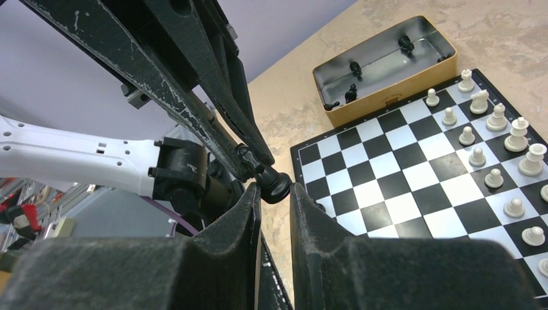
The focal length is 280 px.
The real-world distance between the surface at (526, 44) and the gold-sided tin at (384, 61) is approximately 18 cm.
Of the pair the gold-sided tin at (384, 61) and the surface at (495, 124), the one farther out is the gold-sided tin at (384, 61).
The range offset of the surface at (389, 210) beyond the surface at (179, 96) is 21 cm.
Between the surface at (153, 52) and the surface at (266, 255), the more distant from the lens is the surface at (266, 255).
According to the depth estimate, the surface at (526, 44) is 37 cm from the camera.
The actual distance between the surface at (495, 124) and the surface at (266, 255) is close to 33 cm.
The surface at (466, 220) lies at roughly 29 cm from the camera.
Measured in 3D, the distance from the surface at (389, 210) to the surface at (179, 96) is 29 cm.
